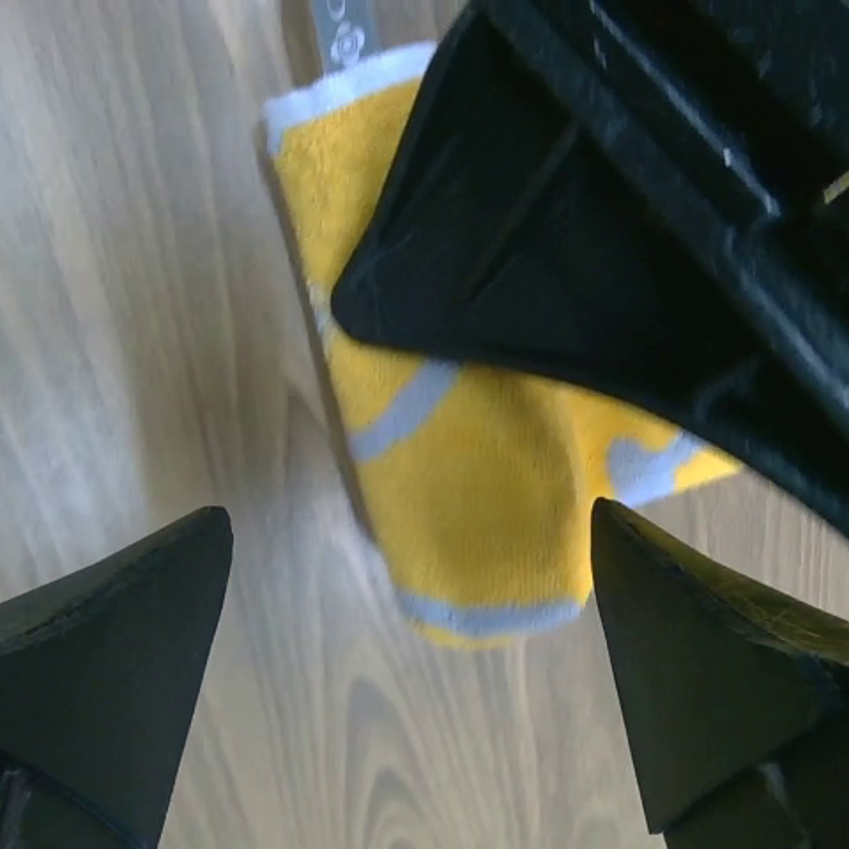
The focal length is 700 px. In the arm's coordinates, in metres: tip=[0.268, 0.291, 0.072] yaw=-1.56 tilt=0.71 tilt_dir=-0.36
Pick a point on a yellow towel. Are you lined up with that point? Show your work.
Yellow towel: at (483, 464)
Going straight down, the gripper lands at: (396, 503)
Offset right in the picture ≈ 0.018 m
Offset up in the picture ≈ 0.009 m
Picture right, in the arm's axes = (cos(yaw), sin(yaw)) = (cos(-1.56), sin(-1.56)) = (0.011, -1.000)
Picture up, in the arm's axes = (-sin(yaw), cos(yaw)) = (1.000, 0.011)
Move = offset right × picture right + offset up × picture up = 0.018 × (0.011, -1.000) + 0.009 × (1.000, 0.011) = (0.009, -0.018) m
Target = tip + move = (0.268, 0.291) + (0.009, -0.018) = (0.277, 0.273) m
Distance to move = √(0.009² + (-0.018)²) = 0.02012 m
Lined up (within 0.02 m)? 0.02012 ≥ 0.02, so no
